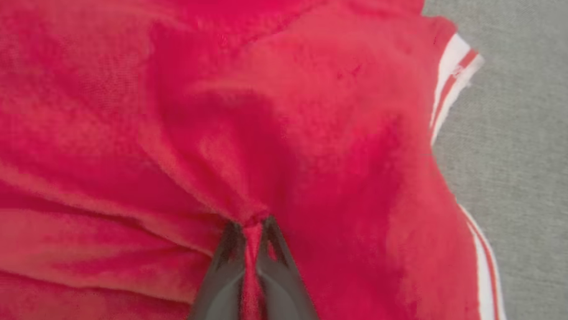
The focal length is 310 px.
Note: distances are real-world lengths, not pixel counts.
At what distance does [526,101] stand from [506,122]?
0.073 feet

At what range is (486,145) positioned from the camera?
16.1cm

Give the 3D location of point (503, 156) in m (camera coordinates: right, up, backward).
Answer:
(0.110, 0.002, -0.161)

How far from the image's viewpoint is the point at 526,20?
0.20 m

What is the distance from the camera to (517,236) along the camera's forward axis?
0.15 metres

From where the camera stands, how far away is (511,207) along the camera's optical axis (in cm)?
15.4

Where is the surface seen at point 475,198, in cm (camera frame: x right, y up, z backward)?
(9.1, -1.8, -15.1)

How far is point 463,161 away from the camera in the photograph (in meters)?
0.15

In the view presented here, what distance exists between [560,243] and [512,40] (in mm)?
117

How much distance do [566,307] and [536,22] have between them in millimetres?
166

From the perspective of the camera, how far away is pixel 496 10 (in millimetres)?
195

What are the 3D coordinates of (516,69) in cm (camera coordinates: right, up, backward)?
(13.1, 5.1, -18.2)

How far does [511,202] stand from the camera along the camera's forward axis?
0.508ft

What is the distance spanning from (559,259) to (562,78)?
0.351 ft

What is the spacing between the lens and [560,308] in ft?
0.48

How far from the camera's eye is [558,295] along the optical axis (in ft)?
0.48
